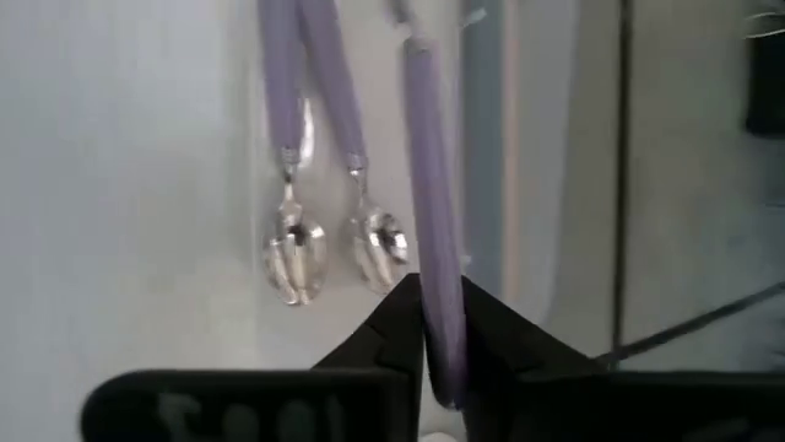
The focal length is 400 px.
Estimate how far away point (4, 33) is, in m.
0.16
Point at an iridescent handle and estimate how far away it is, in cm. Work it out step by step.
Position in the image: (279, 80)
Edge pixels: (265, 83), (298, 81)
Size in the image = √((298 - 265)² + (83 - 81)²) = 33 px
Real size ≈ 1.7 cm
Distance from the camera = focal length · real size / size in the image = 400 · 1.7 / 33 = 20.6 cm
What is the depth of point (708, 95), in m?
1.78
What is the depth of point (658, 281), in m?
1.76
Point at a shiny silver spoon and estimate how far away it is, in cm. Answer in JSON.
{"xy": [380, 247], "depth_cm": 22.7}
